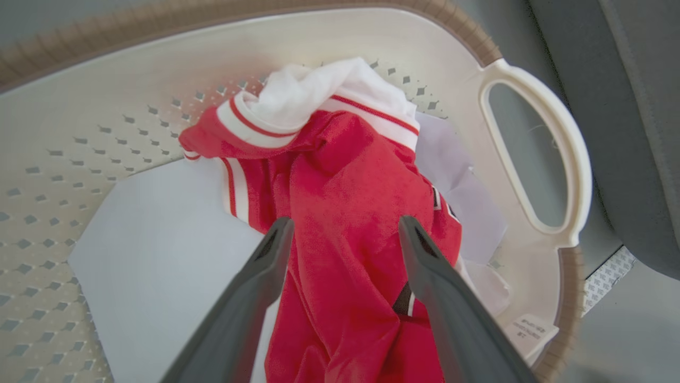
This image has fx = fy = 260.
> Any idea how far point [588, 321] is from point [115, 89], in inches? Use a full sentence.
Taking depth into account, point [588, 321] and point [115, 89] are 23.4 inches apart.
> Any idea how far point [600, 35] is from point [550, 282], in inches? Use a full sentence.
Taking depth into account, point [600, 35] and point [550, 282] are 11.4 inches apart.
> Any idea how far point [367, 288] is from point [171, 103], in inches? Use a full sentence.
Taking depth into account, point [367, 288] and point [171, 103] are 5.9 inches apart.
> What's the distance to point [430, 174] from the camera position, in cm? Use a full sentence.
Point [430, 174] sits 18.5 centimeters from the camera.
